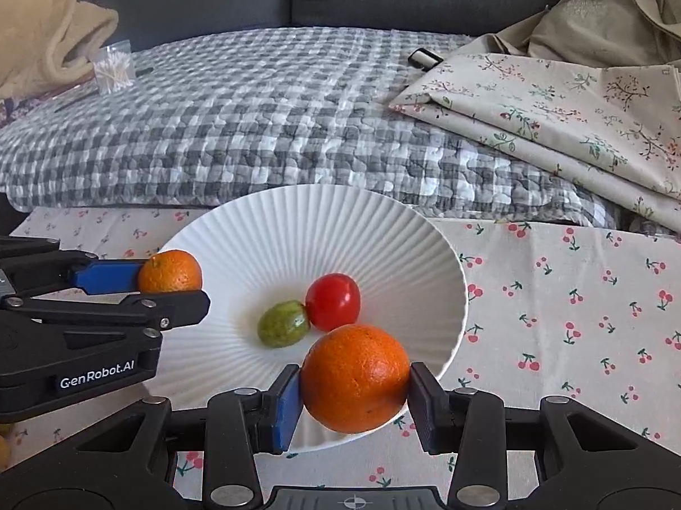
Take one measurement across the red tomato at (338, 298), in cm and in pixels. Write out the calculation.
True size ≈ 3.6 cm
Endpoints: (306, 309), (360, 292)
Size in pixels = √((360 − 306)² + (309 − 292)²) = 57 px
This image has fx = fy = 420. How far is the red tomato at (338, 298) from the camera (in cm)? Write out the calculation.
Depth = focal length × true size / size in pixels = 420 × 3.6 / 57 = 26.5 cm
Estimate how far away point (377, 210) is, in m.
0.313
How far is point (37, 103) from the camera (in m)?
0.680
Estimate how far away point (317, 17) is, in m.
0.723
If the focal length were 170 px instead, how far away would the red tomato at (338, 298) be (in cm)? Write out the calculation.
Depth = focal length × true size / size in pixels = 170 × 3.6 / 57 = 10.7 cm
